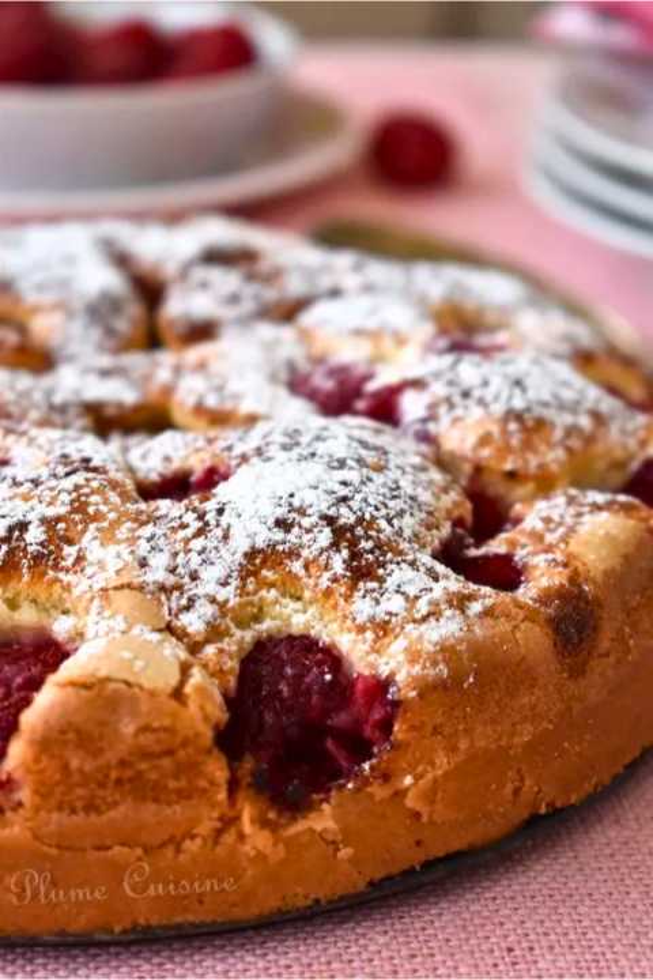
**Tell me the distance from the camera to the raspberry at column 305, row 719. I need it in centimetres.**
22.4 cm

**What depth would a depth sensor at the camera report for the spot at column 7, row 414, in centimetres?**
27.1 cm

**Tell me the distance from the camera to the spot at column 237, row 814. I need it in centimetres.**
22.1 cm

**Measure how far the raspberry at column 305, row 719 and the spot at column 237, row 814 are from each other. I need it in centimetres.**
1.4 cm

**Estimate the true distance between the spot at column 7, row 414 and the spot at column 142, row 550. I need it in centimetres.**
4.8 cm

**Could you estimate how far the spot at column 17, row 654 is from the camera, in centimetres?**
22.6 cm

